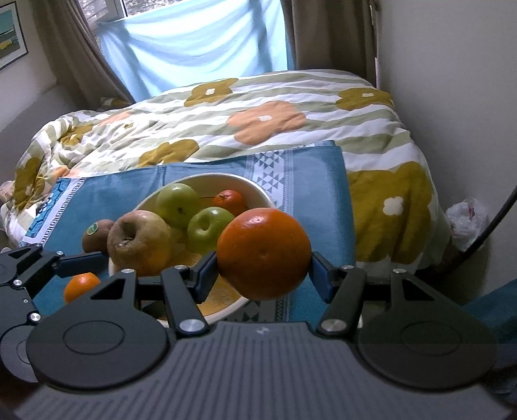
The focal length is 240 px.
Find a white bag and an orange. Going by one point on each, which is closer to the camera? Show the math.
White bag: at (467, 216), depth ≈ 49.4 cm
Orange: at (262, 248), depth ≈ 11.9 cm
Compare the depths: 11.9 < 49.4
Closer to the camera: orange
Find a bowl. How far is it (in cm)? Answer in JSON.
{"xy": [210, 184], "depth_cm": 31.0}
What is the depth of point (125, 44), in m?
1.246
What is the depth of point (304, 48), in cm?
116.7
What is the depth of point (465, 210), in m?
0.507
